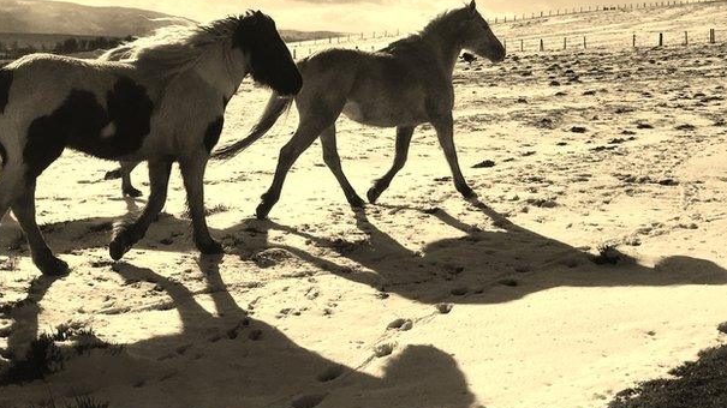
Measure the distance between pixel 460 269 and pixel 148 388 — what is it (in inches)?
134

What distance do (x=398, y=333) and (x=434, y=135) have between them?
420 inches

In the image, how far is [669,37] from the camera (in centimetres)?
4821

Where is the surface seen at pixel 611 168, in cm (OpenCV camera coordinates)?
(384, -55, 1191)

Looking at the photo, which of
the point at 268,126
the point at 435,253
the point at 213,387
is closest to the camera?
the point at 213,387

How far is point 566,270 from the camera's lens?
739 cm

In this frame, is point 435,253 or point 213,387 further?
point 435,253

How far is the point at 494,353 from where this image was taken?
17.5 feet

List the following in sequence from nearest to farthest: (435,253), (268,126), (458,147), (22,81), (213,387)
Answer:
(213,387) < (22,81) < (435,253) < (268,126) < (458,147)

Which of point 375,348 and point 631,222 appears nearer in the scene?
point 375,348

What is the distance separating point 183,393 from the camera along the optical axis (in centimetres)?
511

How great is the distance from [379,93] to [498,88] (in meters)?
14.3

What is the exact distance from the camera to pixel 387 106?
10262 mm

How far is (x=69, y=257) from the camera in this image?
8.13 metres

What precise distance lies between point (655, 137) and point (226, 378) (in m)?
11.3

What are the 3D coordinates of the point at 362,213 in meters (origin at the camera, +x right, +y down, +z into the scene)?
(-0.01, 0.11, 10.00)

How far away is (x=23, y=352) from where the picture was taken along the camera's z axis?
575 cm

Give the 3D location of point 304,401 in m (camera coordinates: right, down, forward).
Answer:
(-0.36, 1.23, 4.89)

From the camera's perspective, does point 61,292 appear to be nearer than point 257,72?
Yes

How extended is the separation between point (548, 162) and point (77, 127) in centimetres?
811

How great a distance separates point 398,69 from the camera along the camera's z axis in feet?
34.0

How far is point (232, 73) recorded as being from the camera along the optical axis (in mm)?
8096

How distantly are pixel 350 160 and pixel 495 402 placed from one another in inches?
378
